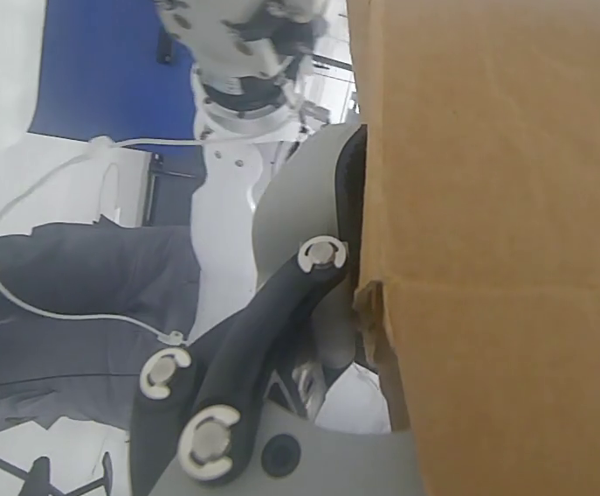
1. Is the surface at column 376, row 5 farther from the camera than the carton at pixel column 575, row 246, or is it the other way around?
surface at column 376, row 5
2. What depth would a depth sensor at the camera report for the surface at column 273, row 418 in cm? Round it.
7
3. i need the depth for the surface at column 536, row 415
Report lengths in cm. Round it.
6
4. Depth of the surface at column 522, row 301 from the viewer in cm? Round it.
6
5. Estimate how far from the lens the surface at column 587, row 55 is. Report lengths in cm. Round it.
8
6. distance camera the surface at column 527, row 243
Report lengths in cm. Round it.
7
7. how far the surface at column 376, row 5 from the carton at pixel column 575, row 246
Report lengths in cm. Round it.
7
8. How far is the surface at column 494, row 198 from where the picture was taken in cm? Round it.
7
